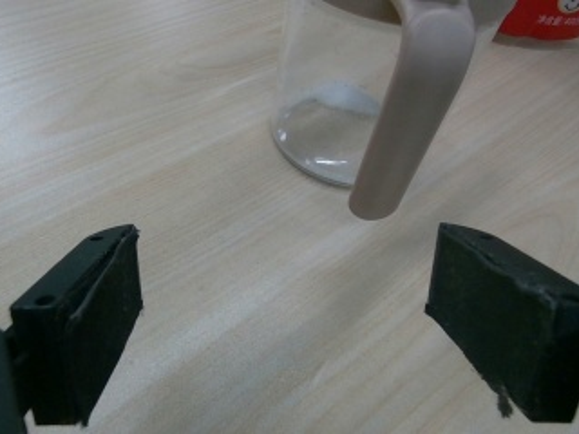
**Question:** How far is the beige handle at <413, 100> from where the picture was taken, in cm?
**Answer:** 11.9cm

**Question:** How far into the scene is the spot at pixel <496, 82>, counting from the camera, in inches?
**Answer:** 10.4in

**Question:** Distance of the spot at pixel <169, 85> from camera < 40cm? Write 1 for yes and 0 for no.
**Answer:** 1

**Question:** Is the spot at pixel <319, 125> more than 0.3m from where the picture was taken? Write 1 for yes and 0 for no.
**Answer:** 0

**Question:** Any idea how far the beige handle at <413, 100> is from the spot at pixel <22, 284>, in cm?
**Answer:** 14.6cm

